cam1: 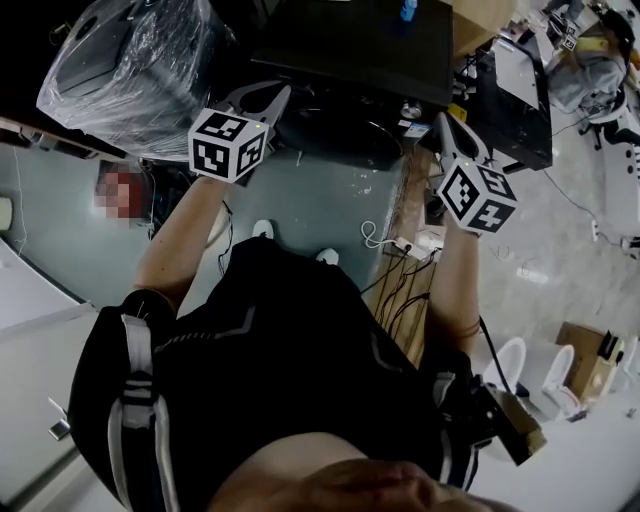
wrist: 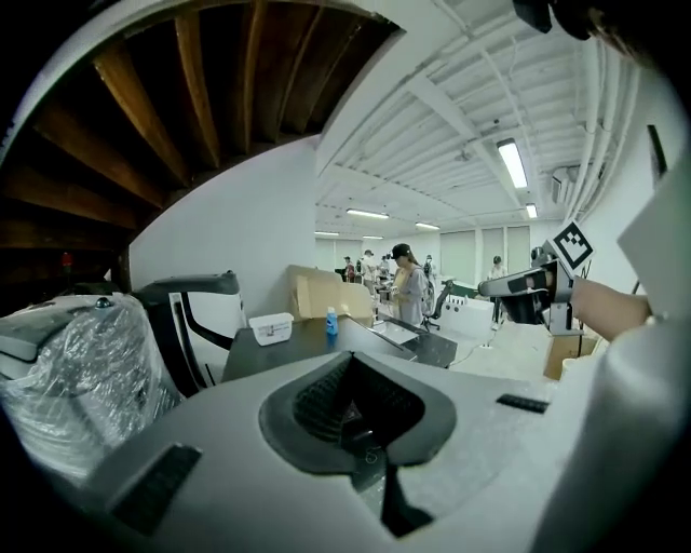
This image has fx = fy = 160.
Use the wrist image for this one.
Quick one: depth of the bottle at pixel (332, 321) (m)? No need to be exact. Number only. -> 0.7
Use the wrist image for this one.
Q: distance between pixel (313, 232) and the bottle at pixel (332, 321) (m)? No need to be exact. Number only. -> 1.1
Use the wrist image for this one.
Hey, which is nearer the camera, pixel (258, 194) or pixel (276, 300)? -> pixel (258, 194)
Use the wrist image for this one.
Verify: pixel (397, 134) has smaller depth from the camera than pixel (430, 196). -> Yes.
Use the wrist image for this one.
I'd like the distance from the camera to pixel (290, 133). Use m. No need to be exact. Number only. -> 1.2
